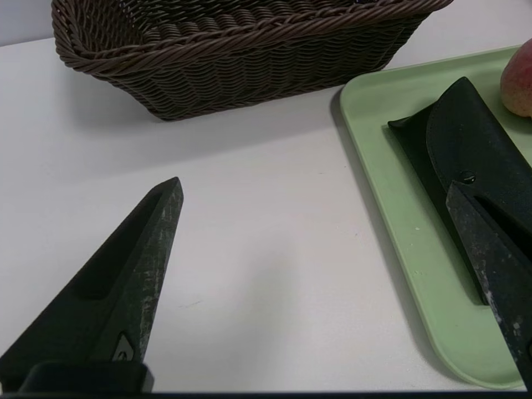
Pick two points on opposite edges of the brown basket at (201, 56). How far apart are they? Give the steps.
Actual size ≈ 26.5 cm
Opposite edges: (62, 60), (389, 60)
Size in the image = 389 - 62 = 327 px
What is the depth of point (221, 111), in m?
0.34
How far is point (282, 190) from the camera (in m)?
0.29
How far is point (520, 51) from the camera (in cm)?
28.4
